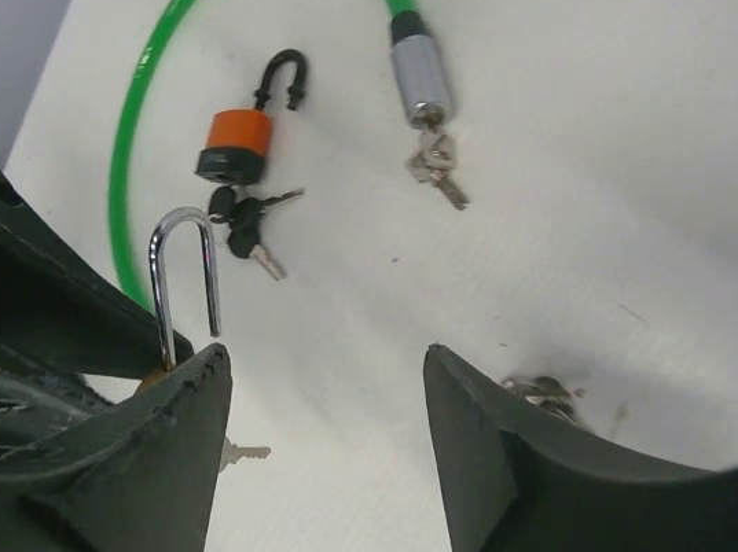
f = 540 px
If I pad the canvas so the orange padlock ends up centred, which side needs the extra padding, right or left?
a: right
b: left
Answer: b
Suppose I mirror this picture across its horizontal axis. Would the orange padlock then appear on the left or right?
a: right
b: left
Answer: b
